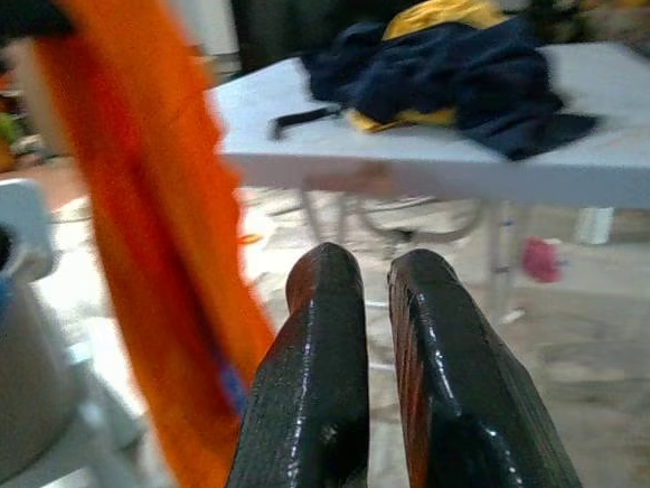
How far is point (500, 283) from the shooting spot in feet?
2.913

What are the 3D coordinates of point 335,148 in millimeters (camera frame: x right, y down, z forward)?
(10, -97, 461)

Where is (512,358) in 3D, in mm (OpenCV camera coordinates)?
(27, 17, 65)

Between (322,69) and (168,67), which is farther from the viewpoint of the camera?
(322,69)

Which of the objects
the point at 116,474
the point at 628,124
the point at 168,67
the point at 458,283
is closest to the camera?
the point at 458,283

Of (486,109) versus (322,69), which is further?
(322,69)

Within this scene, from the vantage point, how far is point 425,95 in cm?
48.2

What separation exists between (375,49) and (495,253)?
18.80 inches

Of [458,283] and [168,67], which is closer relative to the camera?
[458,283]

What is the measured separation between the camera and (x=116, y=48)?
0.205m

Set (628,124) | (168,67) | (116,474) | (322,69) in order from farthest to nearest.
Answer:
(116,474)
(322,69)
(628,124)
(168,67)

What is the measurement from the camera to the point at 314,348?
0.207ft

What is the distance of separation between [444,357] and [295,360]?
2.0cm

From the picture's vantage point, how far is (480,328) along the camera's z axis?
6.6 cm

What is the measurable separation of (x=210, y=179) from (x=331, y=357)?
7.81 inches

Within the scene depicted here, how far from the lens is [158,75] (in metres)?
0.217

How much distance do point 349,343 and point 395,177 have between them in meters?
0.387

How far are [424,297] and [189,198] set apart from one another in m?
0.191

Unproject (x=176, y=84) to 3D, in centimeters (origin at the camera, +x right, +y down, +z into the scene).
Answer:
(-7.2, -7.7, 22.3)

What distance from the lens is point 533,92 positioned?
1.543 ft

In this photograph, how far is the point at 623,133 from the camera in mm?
459

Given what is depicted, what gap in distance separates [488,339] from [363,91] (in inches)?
18.82

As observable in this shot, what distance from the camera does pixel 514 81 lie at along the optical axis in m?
0.455
